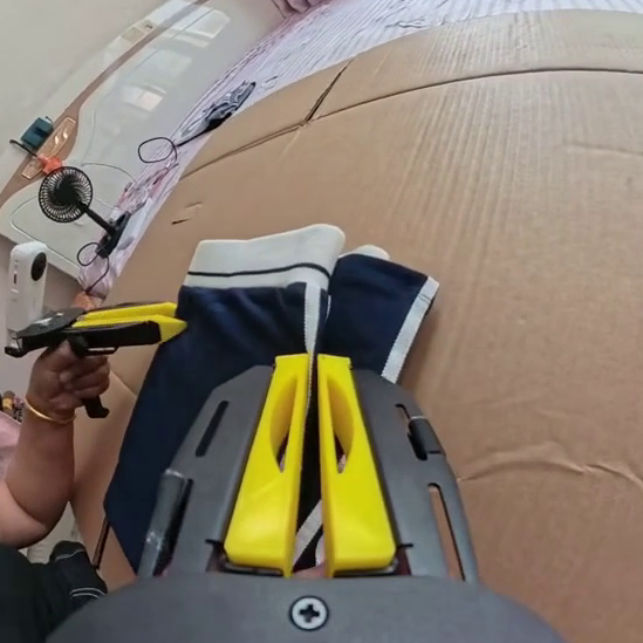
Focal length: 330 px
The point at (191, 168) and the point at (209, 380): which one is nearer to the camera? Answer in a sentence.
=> In the depth comparison of the point at (191, 168) and the point at (209, 380), the closer one is the point at (209, 380).
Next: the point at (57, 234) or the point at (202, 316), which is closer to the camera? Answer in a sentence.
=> Out of the point at (57, 234) and the point at (202, 316), closest to the camera is the point at (202, 316).
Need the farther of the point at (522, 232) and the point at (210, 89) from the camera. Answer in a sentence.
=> Of the point at (522, 232) and the point at (210, 89), the more distant from the viewpoint is the point at (210, 89).
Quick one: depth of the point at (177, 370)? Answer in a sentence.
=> The distance between the lens and the point at (177, 370) is 0.416 metres.
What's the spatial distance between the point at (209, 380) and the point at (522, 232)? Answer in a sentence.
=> distance from the point at (209, 380) to the point at (522, 232) is roughly 0.365 metres
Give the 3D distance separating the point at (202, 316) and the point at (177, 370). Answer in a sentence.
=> The distance from the point at (202, 316) to the point at (177, 370) is 0.085 metres.
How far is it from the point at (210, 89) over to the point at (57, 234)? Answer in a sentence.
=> The estimated distance from the point at (57, 234) to the point at (210, 89) is 1.377 metres.
